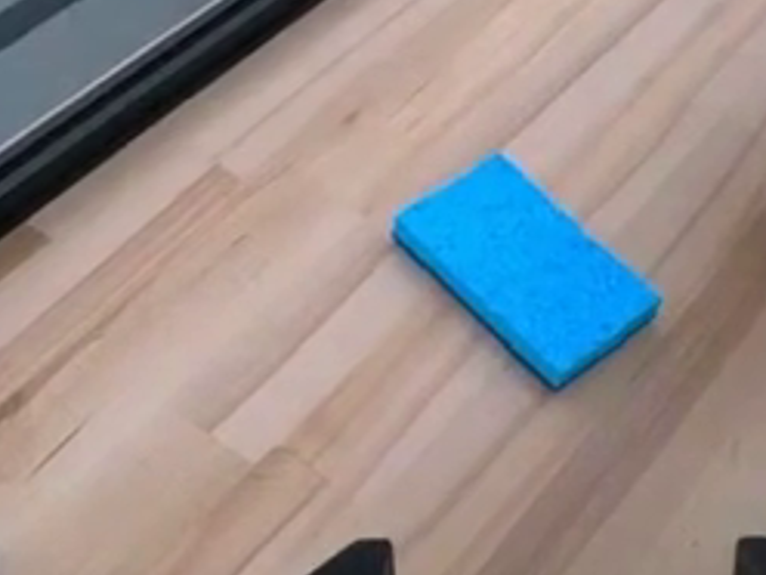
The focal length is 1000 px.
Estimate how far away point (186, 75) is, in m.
0.466
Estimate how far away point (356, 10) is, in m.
0.514
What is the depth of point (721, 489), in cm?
39.5
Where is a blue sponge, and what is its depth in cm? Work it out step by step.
Pixel: (495, 239)
Opposite edges: (445, 189), (610, 348)
Size in pixels = sqrt((610 - 445)^2 + (348 - 189)^2) = 229 px
Actual size ≈ 10.2 cm
Depth = focal length * actual size / size in pixels = 1000 * 10.2 / 229 = 44.5 cm
